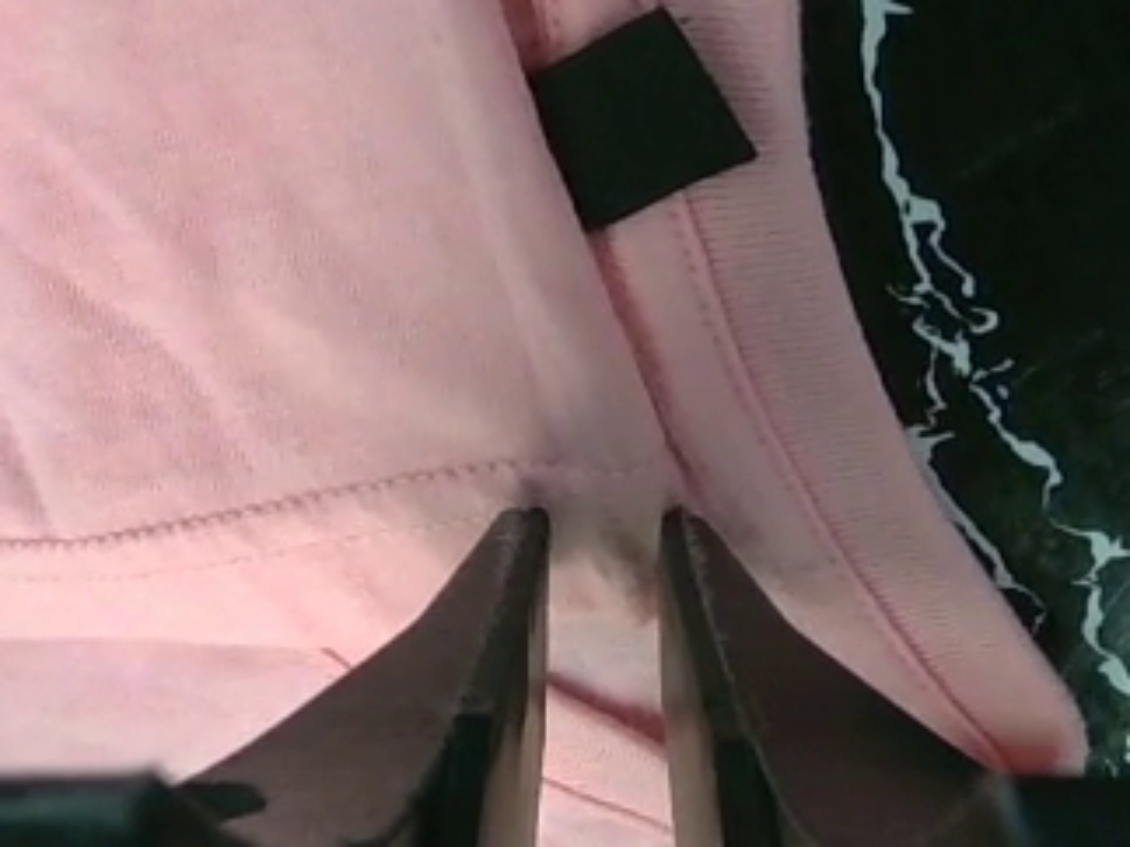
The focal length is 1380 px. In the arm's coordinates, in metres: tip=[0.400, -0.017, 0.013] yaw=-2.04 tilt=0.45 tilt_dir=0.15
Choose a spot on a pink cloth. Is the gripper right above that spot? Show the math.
Pink cloth: at (47, 285)
Going straight down, the gripper lands at: (599, 547)
Gap right in the image ≈ -0.059 m
Gap up in the image ≈ 0.026 m
Image right, in the arm's axes = (cos(yaw), sin(yaw)) = (cos(-2.04), sin(-2.04)) = (-0.452, -0.892)
Image up, in the arm's axes = (-sin(yaw), cos(yaw)) = (0.892, -0.452)
Move = gap right × image right + gap up × image up = -0.059 × (-0.452, -0.892) + 0.026 × (0.892, -0.452) = (0.050, 0.041) m
Goal = tip + move = (0.400, -0.017) + (0.050, 0.041) = (0.450, 0.024) m
Distance to move = √(0.050² + 0.041²) = 0.065 m
Lined up (within 0.02 m)? 0.065 ≥ 0.02, so no
